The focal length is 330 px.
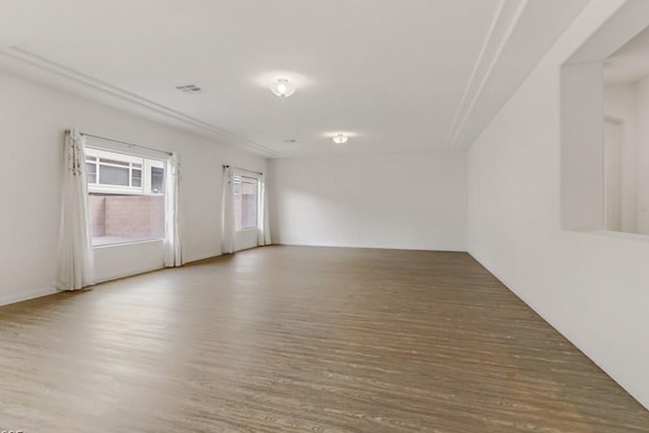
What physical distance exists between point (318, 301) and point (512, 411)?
2.39m

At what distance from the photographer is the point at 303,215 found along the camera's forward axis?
10053 millimetres

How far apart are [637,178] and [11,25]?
7.06 metres

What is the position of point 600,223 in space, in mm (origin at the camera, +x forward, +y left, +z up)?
(2800, -2309, -59)

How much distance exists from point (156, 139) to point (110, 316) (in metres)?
3.57

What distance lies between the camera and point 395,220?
9.29 m

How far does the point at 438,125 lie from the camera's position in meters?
6.18

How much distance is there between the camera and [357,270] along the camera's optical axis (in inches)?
232

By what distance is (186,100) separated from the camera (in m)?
4.72

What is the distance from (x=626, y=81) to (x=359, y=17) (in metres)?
3.92

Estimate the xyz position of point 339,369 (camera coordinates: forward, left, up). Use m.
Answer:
(2.24, -0.10, -1.03)

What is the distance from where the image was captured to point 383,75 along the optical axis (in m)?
3.87

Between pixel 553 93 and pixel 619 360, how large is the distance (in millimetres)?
2225

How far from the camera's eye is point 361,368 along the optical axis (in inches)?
88.8

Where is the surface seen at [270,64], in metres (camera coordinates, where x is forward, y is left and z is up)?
(3.54, 0.59, 1.66)

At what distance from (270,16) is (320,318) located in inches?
108

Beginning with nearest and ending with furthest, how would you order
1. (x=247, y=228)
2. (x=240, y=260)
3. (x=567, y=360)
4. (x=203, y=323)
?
(x=567, y=360), (x=203, y=323), (x=240, y=260), (x=247, y=228)

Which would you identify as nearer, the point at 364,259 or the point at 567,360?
the point at 567,360

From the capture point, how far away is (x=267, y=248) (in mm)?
9200

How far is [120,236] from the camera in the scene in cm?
563

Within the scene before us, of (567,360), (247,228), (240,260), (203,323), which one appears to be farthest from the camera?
(247,228)

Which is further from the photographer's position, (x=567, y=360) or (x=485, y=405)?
(x=567, y=360)

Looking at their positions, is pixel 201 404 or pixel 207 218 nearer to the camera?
pixel 201 404
